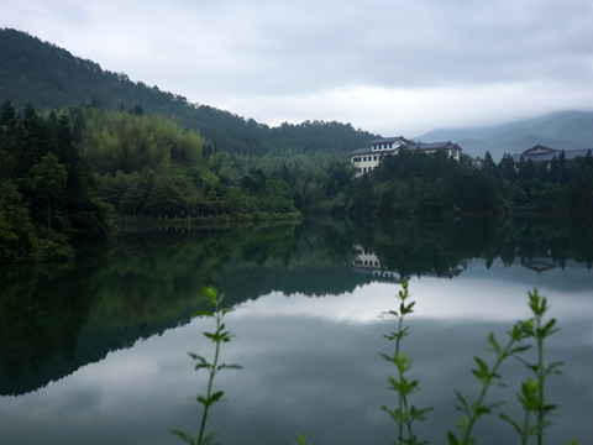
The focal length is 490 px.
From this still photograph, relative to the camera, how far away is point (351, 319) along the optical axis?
9.99m

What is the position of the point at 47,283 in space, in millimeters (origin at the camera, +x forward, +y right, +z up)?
(13759, -7213, -1772)

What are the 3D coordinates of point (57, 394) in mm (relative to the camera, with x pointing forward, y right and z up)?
(6101, -3069, -2212)

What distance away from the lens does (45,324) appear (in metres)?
9.36

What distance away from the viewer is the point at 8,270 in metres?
16.2

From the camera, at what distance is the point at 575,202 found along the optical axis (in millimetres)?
58030

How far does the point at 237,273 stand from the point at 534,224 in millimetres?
33700

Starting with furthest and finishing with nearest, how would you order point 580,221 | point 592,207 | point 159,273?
point 592,207 > point 580,221 > point 159,273

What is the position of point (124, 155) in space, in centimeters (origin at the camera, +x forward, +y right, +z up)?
(5234, -1888, 736)

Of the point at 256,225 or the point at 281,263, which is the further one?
the point at 256,225

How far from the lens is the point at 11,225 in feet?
59.2

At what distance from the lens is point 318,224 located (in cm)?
4967

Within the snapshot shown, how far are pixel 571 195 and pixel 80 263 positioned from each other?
5687 cm

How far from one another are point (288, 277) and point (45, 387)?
386 inches

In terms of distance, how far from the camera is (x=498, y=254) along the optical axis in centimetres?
2045

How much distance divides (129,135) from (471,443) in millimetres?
57535

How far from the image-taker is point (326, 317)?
10200 mm

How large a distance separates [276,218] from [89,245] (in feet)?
114

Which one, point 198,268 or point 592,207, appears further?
point 592,207

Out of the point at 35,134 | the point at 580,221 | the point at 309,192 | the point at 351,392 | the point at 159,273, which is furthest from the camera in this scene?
the point at 309,192

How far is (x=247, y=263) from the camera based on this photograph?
60.9 feet

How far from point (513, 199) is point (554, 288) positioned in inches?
2244

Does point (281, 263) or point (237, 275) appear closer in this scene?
point (237, 275)
